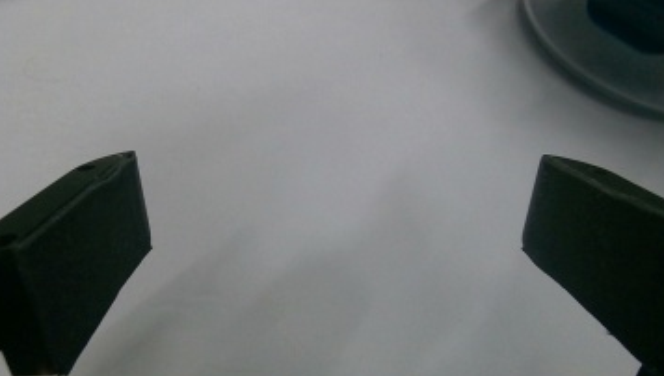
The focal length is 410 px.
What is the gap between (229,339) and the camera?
0.112m

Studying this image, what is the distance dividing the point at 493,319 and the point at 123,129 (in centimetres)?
14.0

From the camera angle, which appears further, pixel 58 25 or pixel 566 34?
pixel 566 34

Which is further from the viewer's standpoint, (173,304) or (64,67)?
(64,67)

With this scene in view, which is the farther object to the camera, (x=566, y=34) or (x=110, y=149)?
(x=566, y=34)

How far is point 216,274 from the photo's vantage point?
0.393 feet

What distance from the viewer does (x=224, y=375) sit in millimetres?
107

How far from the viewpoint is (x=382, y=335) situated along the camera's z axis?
12.1 centimetres

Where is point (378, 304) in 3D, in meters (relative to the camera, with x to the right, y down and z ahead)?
(0.014, 0.036, 0.126)

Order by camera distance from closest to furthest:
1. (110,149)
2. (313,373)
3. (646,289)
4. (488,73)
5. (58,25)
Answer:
(646,289), (313,373), (110,149), (58,25), (488,73)

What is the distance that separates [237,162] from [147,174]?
3.0 cm

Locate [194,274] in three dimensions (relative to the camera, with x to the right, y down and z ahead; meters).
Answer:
(-0.041, 0.026, 0.118)

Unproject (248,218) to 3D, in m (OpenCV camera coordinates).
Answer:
(-0.028, 0.010, 0.131)

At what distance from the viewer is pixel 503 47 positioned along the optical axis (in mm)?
207

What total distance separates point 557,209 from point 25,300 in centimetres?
9.4

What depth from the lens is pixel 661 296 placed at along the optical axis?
0.065 metres

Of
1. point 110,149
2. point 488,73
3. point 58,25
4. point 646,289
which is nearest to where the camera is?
point 646,289

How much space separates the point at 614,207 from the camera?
0.235 feet

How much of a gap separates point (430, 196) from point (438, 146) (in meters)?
0.025

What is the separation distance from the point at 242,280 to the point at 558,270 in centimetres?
8.2

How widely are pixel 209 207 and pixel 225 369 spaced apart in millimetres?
49

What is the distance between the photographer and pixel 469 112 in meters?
0.178

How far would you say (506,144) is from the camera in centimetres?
17.2
